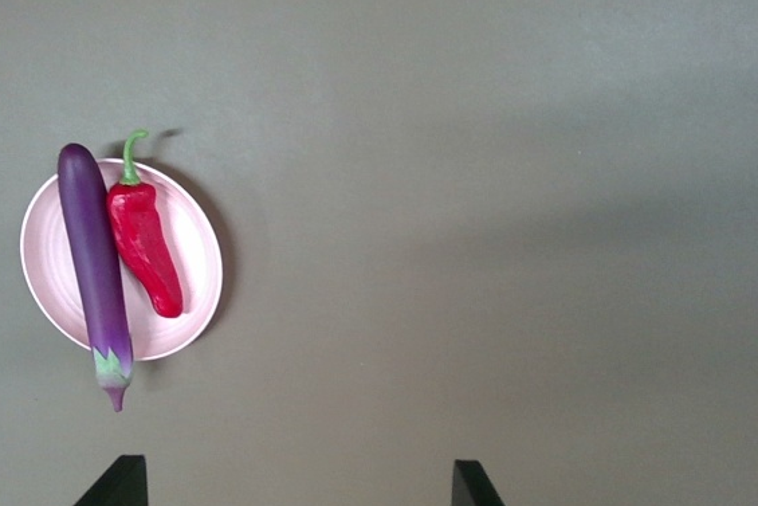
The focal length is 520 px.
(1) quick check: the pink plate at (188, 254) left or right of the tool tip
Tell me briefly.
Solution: Left for the pink plate at (188, 254).
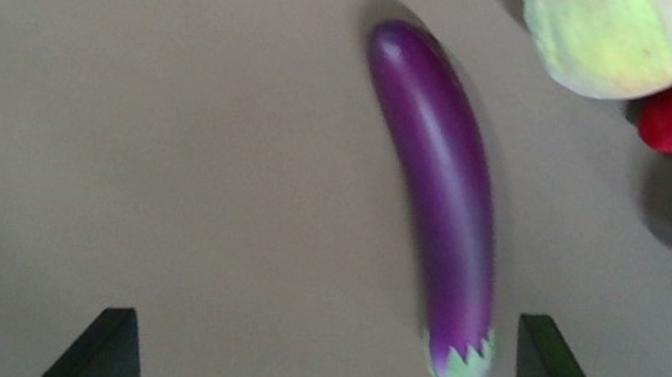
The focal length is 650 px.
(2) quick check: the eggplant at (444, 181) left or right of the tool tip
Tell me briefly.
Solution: Right for the eggplant at (444, 181).
